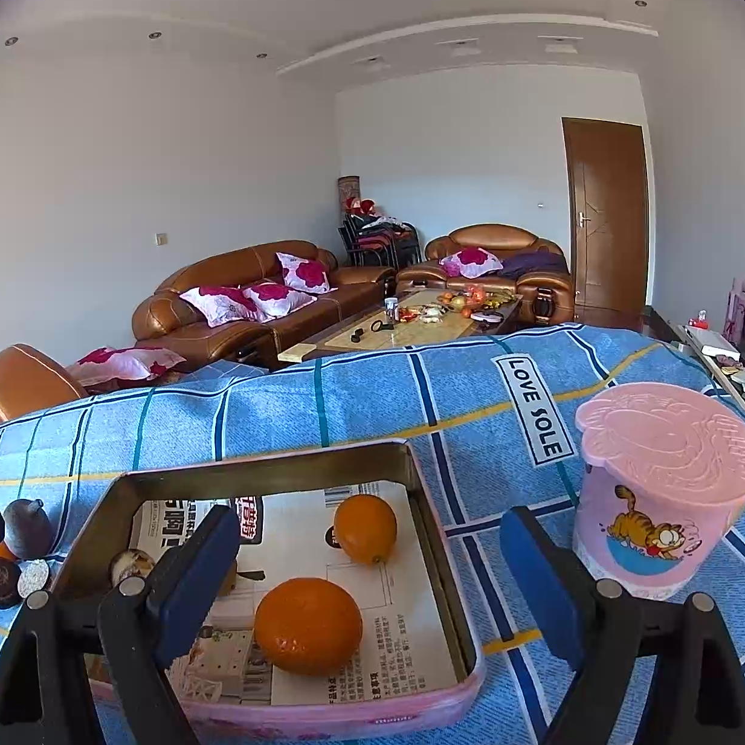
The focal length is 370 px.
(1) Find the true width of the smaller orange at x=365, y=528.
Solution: 3.6 cm.
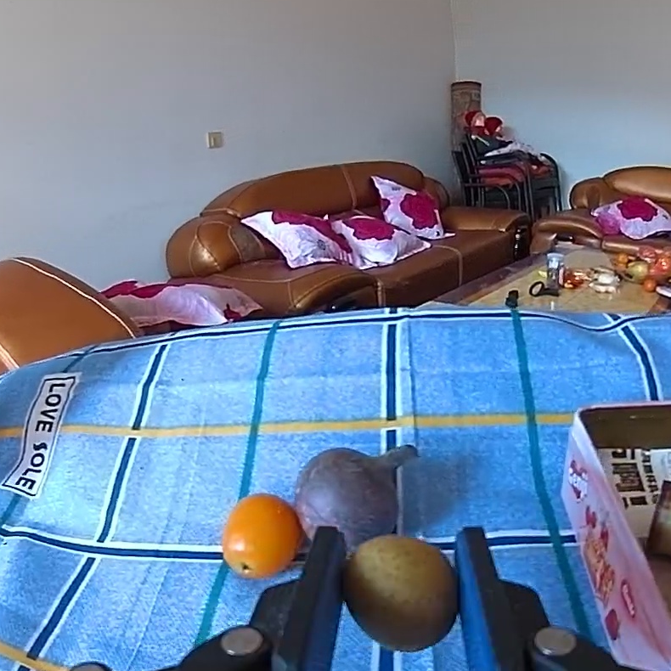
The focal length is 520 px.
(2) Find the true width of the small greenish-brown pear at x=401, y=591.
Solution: 2.4 cm.
